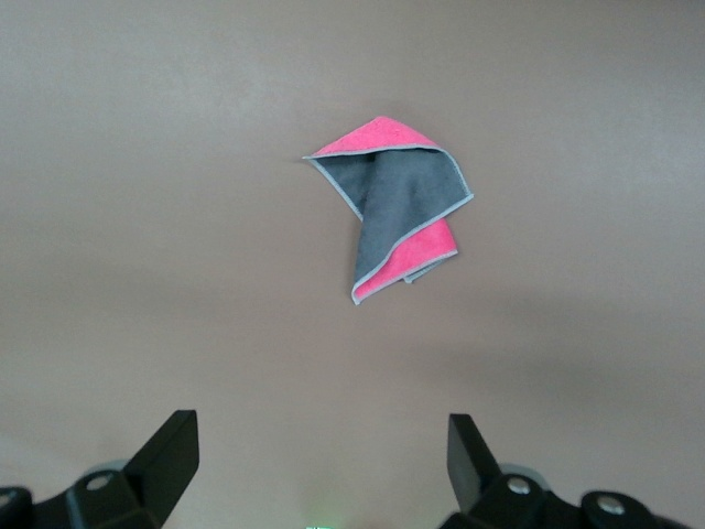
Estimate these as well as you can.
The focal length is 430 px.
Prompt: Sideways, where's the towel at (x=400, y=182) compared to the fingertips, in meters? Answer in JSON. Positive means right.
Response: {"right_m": 0.069}

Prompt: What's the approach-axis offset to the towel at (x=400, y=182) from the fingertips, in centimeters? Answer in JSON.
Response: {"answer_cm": 37.2}

